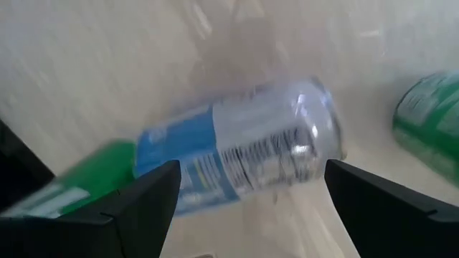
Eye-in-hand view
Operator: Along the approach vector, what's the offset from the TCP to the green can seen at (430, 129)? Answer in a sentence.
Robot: Along the tool axis, the green can seen at (430, 129) sits beyond the tool tip by 2.3 cm.
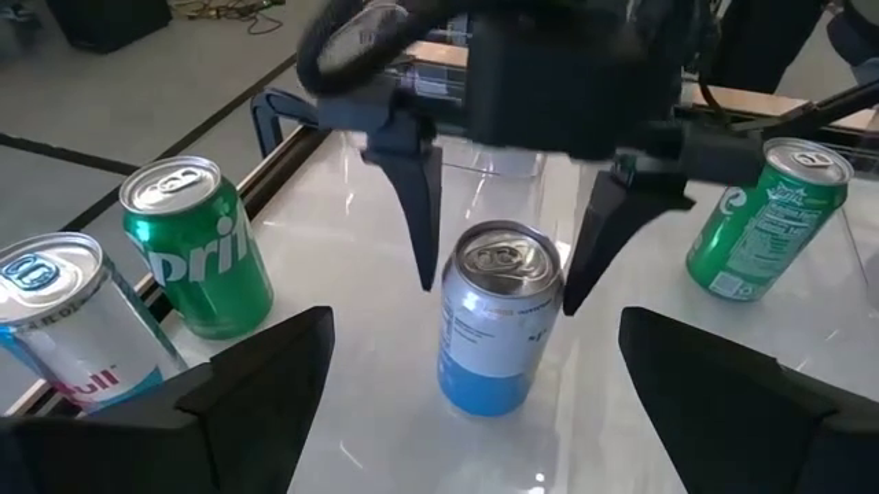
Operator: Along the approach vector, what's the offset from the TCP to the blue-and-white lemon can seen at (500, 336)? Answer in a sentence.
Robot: Along the tool axis, the blue-and-white lemon can seen at (500, 336) sits beyond the tool tip by 9.6 cm.
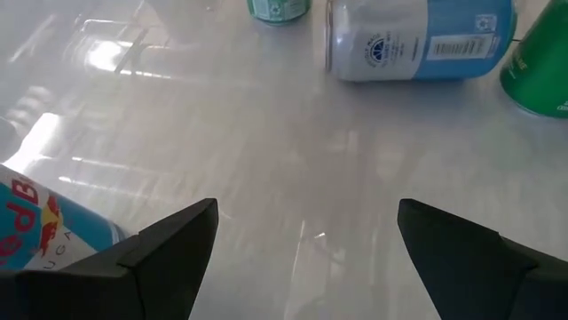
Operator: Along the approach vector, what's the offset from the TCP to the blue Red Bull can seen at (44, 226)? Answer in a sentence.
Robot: Along the tool axis, the blue Red Bull can seen at (44, 226) sits beyond the tool tip by 1.2 cm.
